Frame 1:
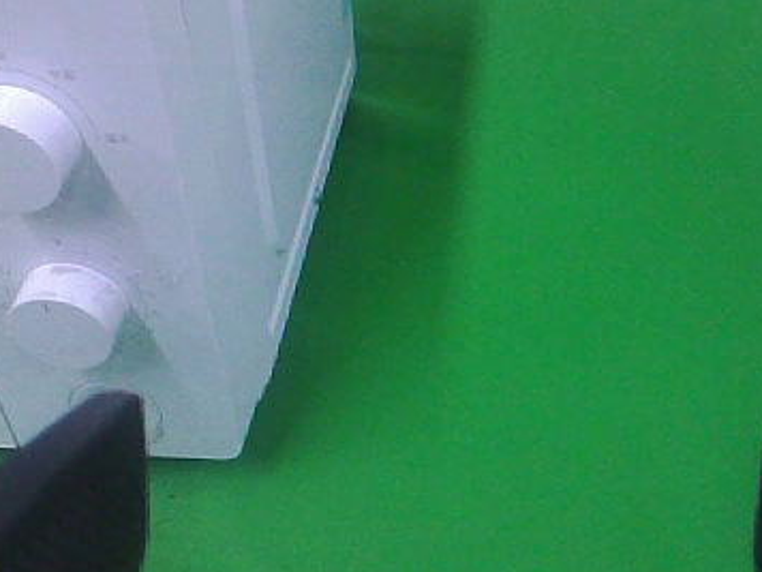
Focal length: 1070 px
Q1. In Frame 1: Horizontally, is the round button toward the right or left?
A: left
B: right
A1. A

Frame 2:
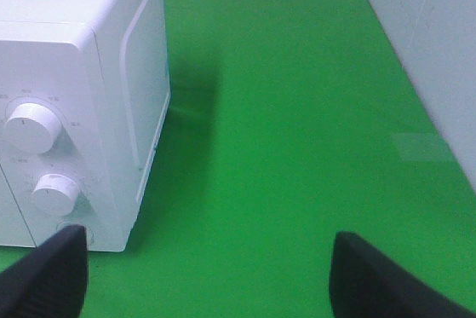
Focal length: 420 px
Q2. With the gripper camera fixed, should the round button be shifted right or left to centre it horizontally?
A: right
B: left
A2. A

